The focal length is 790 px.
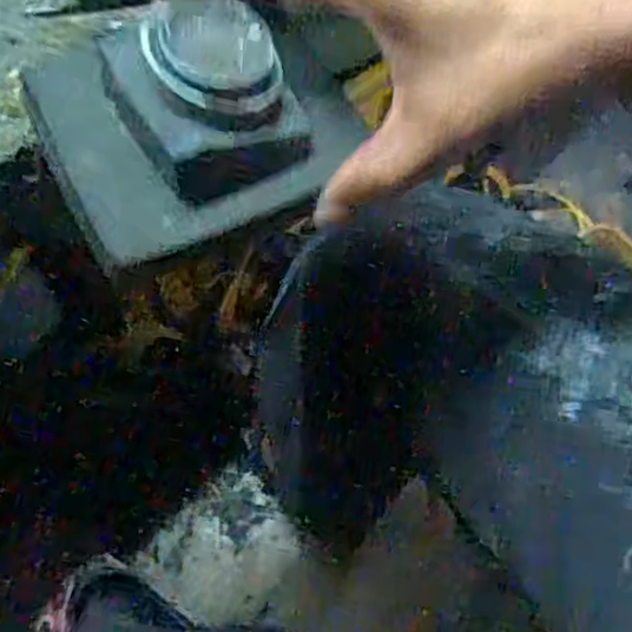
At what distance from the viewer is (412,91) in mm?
288

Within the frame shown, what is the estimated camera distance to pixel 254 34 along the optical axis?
0.939 ft

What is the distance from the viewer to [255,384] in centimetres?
39.2

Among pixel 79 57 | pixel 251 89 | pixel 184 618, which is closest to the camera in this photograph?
pixel 251 89

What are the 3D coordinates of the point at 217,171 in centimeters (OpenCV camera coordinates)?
(-3.6, -5.3, 29.4)

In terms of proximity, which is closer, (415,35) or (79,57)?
(415,35)

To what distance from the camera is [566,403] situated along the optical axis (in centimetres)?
38.3

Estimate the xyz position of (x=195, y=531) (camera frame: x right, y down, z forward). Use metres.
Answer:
(-0.056, 0.101, 0.372)

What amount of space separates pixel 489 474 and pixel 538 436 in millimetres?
30

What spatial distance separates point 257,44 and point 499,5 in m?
0.09

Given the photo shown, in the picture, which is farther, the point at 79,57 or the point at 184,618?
the point at 79,57

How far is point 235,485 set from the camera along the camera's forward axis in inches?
14.97

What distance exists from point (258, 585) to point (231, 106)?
215mm

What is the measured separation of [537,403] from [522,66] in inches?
6.69

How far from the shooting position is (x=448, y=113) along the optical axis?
0.29 meters

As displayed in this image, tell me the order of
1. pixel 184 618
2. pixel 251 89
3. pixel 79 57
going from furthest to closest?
pixel 79 57 → pixel 184 618 → pixel 251 89

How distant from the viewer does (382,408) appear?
39.1cm

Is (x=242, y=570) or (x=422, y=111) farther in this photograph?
(x=242, y=570)

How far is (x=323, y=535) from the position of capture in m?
0.38

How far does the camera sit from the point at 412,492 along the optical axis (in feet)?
1.26

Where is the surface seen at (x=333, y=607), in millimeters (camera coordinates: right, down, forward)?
(8, 133, 362)

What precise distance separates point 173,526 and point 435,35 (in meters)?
0.24

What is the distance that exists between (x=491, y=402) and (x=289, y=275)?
11.6cm
